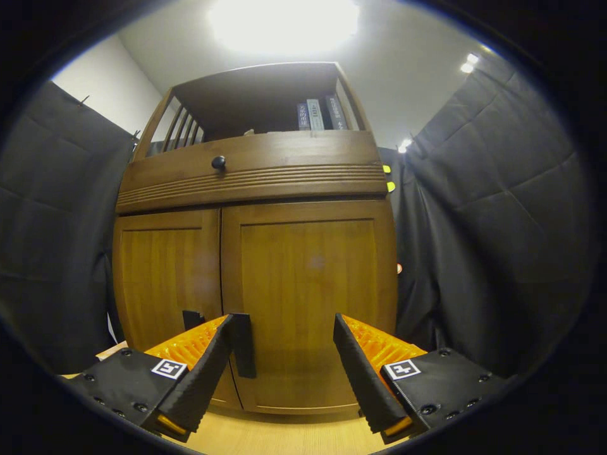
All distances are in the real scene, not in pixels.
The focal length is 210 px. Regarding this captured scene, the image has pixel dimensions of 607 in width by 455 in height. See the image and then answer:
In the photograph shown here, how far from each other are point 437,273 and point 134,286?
1.227 metres

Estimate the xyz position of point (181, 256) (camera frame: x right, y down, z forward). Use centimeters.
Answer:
(-20.2, 5.4, 29.0)

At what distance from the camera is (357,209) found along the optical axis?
300 mm

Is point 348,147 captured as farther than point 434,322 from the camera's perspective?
No

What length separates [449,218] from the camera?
0.841 metres

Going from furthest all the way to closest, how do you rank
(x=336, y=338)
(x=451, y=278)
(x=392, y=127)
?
(x=392, y=127) > (x=451, y=278) > (x=336, y=338)

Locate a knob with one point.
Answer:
(219,162)

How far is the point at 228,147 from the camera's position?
1.105 feet

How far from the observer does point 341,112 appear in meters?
0.515

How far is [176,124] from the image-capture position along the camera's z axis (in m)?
0.586

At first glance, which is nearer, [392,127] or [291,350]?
[291,350]

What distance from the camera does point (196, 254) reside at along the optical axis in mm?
290

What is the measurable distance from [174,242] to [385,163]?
137.7 centimetres

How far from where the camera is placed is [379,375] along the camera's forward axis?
0.208 ft

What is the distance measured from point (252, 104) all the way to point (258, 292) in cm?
77.5

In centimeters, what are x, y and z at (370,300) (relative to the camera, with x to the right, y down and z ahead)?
(10.2, 12.1, 27.1)

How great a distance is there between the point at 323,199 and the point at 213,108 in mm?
730

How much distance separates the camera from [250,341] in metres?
0.256
